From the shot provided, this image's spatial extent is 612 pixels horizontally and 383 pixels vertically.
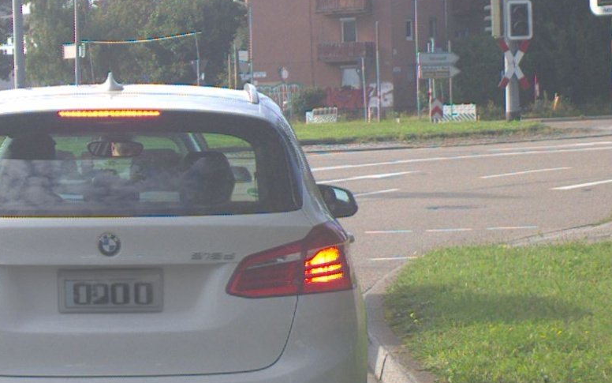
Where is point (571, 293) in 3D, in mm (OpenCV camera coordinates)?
(1683, 642, 17316)

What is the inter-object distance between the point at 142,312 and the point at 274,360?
467mm

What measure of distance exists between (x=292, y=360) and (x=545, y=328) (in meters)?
6.25

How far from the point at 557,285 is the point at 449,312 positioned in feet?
4.80

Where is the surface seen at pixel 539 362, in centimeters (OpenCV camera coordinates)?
(116, 84, 1355)

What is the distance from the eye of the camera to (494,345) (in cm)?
1432

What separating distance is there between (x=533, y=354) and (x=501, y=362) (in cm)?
49

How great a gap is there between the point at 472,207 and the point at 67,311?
2545 centimetres

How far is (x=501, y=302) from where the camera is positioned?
17.1 metres

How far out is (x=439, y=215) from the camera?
32188mm

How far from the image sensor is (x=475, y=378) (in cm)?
1271

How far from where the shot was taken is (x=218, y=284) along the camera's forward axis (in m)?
8.91

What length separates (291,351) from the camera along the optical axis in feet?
29.1

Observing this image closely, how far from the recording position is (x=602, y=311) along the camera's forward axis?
1609 centimetres

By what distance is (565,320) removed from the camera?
15704 mm

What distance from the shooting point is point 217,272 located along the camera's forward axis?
8869mm

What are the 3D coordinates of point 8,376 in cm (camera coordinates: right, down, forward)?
(-98, 60, 884)
